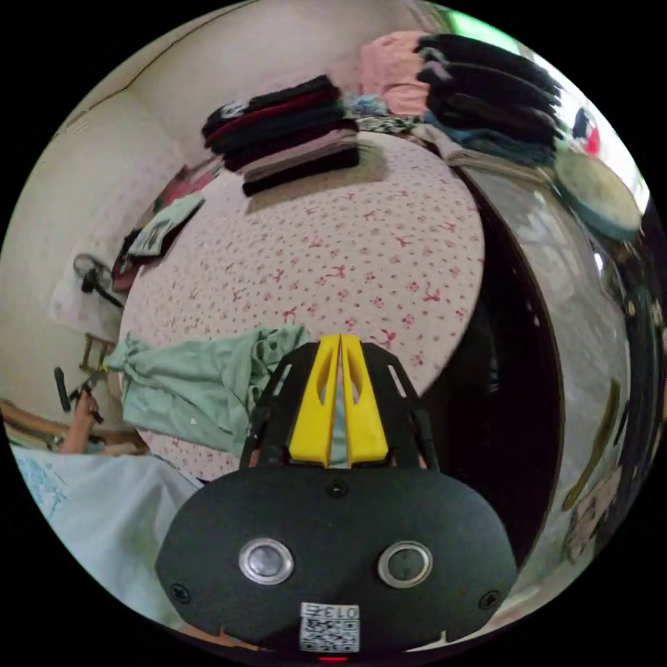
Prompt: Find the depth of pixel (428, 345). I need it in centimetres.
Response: Maybe 23 cm.

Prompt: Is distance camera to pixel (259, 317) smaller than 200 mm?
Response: No

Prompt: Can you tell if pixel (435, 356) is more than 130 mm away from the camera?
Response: Yes

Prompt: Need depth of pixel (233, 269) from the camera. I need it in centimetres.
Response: It's roughly 37 cm from the lens.

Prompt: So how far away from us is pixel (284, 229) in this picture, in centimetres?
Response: Looks like 37 cm.

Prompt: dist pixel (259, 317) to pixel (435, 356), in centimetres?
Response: Just about 27 cm.

